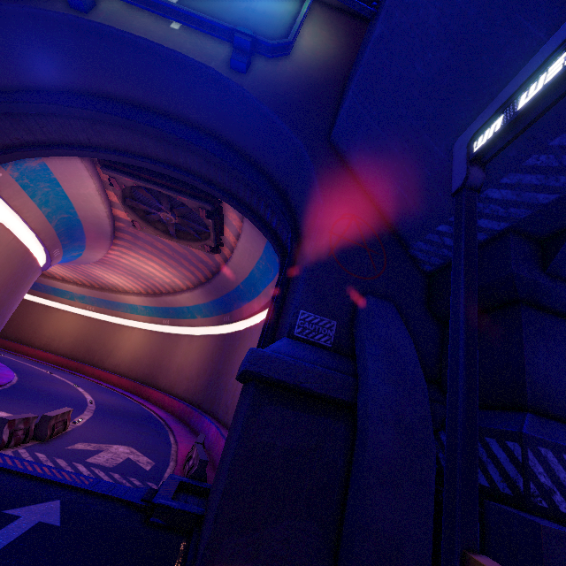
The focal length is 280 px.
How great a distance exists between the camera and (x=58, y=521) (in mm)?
5812

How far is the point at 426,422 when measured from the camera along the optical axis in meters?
4.55

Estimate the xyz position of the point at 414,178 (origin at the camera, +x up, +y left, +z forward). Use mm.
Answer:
(2450, -3071, 6617)

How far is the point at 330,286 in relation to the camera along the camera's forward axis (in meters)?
6.88

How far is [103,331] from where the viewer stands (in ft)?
135

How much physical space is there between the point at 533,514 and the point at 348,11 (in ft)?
51.6

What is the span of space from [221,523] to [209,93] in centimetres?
1153

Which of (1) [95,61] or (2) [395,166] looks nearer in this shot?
(2) [395,166]

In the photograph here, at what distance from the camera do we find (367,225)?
25.4 ft

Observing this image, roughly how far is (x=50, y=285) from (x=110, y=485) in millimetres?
47352

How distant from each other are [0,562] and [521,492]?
774cm

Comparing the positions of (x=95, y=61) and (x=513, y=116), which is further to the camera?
(x=95, y=61)

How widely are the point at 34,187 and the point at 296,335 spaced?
16.0 metres

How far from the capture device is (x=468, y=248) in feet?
11.0

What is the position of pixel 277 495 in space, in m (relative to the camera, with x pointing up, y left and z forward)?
(-3.63, 0.10, 4.82)

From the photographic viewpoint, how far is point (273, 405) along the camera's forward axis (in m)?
5.31

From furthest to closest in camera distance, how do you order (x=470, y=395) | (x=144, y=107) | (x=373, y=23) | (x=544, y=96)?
(x=144, y=107) → (x=373, y=23) → (x=544, y=96) → (x=470, y=395)

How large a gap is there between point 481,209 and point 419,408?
4011mm

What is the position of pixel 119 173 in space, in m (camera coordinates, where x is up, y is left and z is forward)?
(5.14, 7.68, 13.31)

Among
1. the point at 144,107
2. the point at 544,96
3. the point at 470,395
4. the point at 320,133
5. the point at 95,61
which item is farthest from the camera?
the point at 144,107

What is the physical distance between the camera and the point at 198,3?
874 cm

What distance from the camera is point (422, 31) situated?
5.22 m

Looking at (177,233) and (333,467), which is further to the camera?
(177,233)
